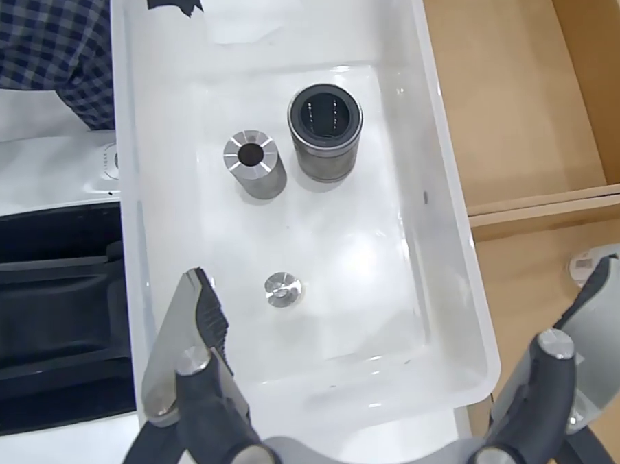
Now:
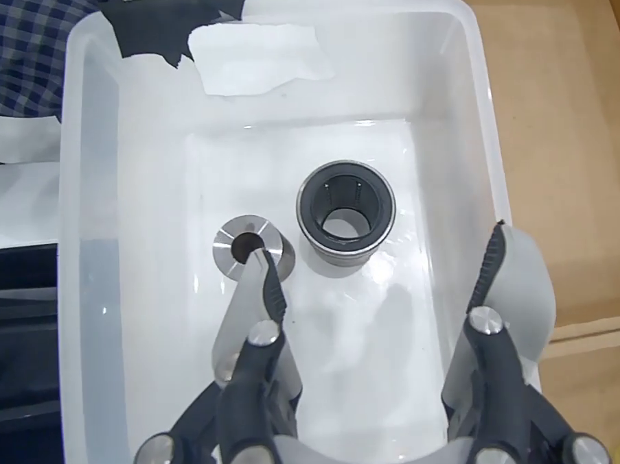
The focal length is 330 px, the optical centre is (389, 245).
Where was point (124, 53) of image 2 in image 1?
[150, 6]
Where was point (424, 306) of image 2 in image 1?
[393, 212]
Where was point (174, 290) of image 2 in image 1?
[188, 204]
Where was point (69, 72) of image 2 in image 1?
[114, 21]
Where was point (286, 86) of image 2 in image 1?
[273, 35]
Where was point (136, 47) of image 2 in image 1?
[160, 0]
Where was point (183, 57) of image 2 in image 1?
[195, 8]
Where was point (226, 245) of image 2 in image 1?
[233, 154]
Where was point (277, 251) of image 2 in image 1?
[273, 155]
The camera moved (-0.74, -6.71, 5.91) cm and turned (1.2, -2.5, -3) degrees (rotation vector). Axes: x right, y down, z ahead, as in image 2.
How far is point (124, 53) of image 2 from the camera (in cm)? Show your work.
In image 1: (150, 6)
Lens distortion: too large to triangulate
Estimated depth ≈ 15.9 cm
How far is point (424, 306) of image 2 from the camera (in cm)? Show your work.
In image 1: (393, 212)
Lens distortion: small
Corrected for the turn = (393, 212) rotated by (-1.2, 2.5, 3) degrees = (409, 220)
Parallax in y = 220 − 306 = -86 px
Pixels from centre = 220 − 245 = -25 px
Depth = (focal length × move down − pixels from centre × move ahead) ÷ parallax = (330 × (-6.71) − (-25) × 5.91) ÷ (-86) = (-2214.3 − (-147.75)) ÷ (-86) = -2066.55 ÷ (-86) = 24.0 cm
